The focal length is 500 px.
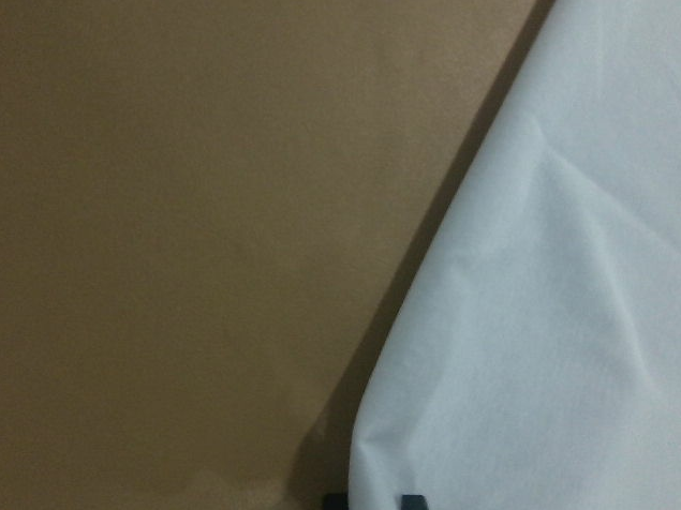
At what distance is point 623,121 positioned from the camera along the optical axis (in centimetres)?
19.0

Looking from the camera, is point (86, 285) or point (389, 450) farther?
point (389, 450)

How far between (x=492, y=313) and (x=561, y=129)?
0.237ft

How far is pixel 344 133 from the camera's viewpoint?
0.518 feet

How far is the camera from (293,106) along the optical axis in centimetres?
15.2

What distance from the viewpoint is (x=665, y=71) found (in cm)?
19.2

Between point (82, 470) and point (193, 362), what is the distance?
0.138 ft

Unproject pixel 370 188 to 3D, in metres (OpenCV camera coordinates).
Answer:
(0.010, -0.022, 0.161)

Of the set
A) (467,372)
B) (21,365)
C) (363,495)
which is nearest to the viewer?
(21,365)

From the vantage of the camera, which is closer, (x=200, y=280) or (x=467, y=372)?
(x=200, y=280)

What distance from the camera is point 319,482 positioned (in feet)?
0.54

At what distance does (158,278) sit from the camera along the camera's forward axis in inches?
5.59

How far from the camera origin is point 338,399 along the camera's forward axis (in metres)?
0.16

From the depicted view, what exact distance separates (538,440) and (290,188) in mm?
134

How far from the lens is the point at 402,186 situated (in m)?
0.17

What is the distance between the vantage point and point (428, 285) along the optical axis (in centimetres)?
16.9

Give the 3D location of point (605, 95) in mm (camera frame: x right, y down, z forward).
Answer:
(99, -60, 187)

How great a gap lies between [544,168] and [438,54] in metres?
0.06

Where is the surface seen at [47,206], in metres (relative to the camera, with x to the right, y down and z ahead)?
(-0.077, -0.013, 0.132)

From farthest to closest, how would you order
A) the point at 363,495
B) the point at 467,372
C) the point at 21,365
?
the point at 467,372
the point at 363,495
the point at 21,365

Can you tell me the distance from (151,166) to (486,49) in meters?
0.12

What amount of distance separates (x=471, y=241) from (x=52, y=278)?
12.9 cm

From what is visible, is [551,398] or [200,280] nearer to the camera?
[200,280]
